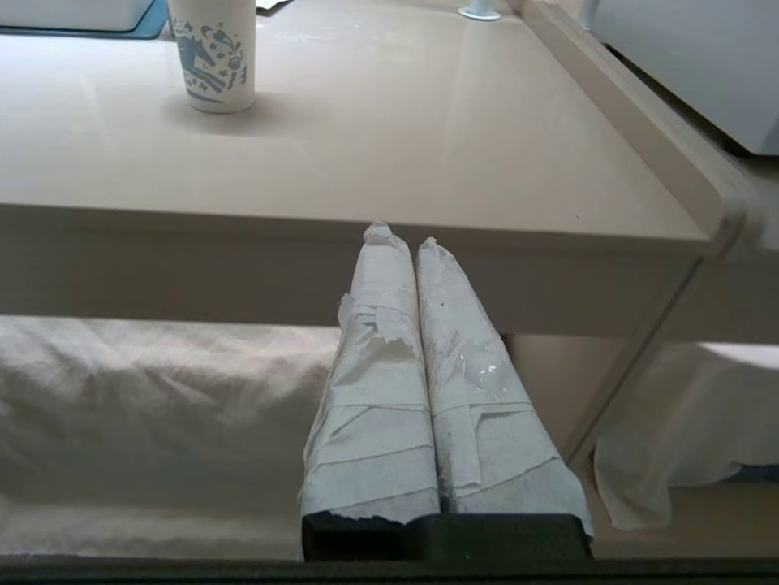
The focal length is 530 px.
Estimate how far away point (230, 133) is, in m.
0.39
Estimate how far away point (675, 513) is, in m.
0.73
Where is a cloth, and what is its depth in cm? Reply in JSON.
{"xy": [107, 433], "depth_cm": 64.0}
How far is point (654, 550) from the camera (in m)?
0.70
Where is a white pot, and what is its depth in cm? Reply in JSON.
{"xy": [219, 49], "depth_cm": 38.4}
